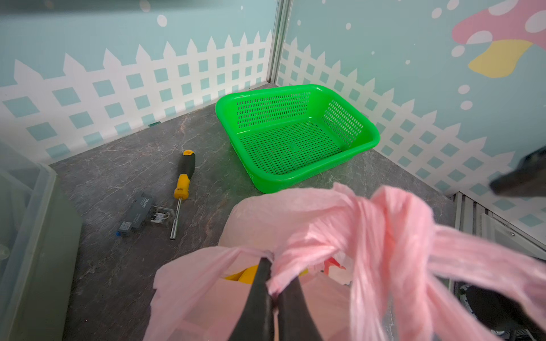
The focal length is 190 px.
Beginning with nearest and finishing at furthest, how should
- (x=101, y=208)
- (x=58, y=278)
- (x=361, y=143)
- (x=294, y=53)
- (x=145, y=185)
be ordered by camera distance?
(x=58, y=278) < (x=101, y=208) < (x=145, y=185) < (x=361, y=143) < (x=294, y=53)

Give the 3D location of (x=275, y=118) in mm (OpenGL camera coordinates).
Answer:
(0, 132, -572)

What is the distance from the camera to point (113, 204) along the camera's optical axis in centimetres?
34.5

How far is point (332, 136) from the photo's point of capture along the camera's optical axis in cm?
60.3

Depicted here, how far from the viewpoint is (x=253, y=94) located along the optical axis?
0.496m

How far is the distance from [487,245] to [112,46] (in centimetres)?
56.9

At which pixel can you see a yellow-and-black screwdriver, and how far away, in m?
(181,187), 0.367 m

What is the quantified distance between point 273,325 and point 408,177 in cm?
63.0

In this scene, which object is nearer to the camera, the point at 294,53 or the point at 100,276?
the point at 100,276

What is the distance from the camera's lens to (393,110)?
57.7 cm

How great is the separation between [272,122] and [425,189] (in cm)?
47.3

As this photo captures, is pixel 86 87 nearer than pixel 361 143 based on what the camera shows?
Yes

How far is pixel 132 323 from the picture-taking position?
254 millimetres

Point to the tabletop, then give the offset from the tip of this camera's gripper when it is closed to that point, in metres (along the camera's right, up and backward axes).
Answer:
(124,164), offset (-0.318, 0.051, -0.305)

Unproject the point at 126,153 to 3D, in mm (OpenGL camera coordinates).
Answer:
(-327, 24, -419)

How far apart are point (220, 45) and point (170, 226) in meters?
0.487

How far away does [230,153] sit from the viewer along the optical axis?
0.483 meters

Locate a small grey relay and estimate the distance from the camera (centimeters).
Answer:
[137, 217], 31.8 centimeters

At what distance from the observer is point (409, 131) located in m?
0.576

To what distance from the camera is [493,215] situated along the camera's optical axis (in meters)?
0.522
